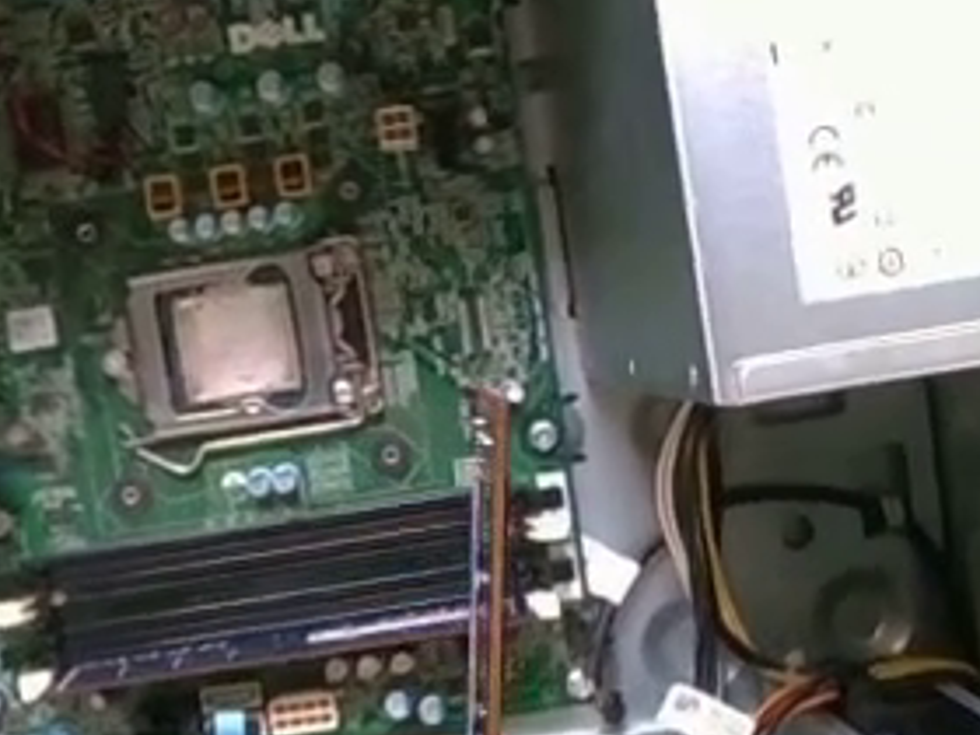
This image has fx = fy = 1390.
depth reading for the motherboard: 39.1 cm.
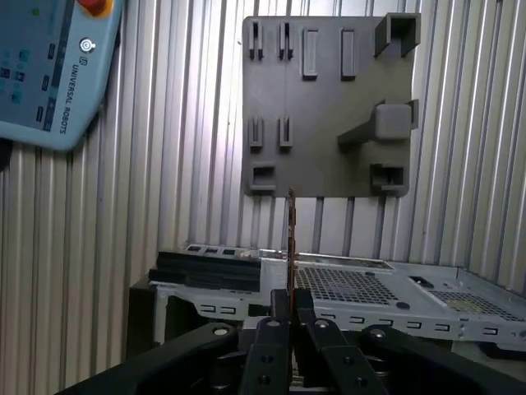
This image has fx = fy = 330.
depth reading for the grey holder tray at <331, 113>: 39.4 cm.
